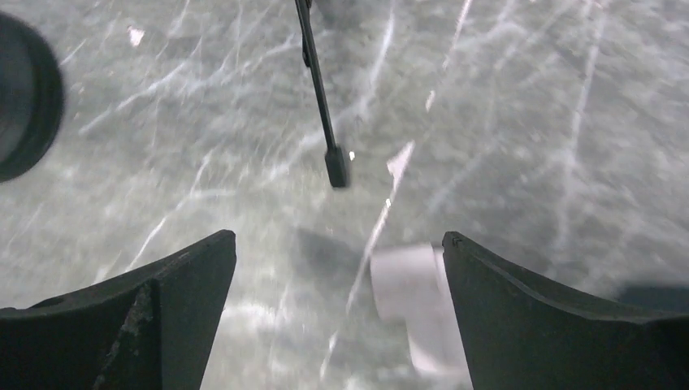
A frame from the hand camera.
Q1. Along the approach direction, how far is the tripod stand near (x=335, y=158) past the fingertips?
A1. approximately 56mm

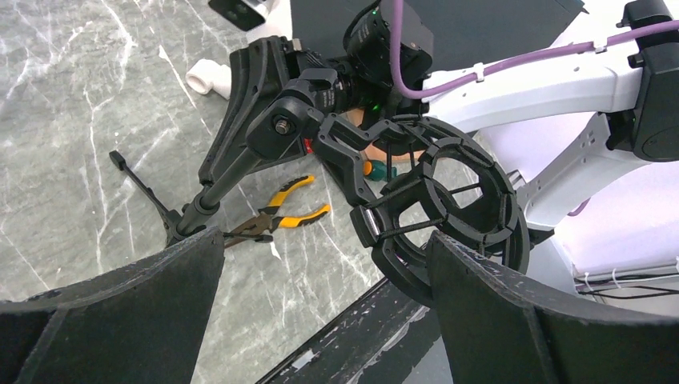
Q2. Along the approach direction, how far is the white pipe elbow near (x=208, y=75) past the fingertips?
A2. approximately 322mm

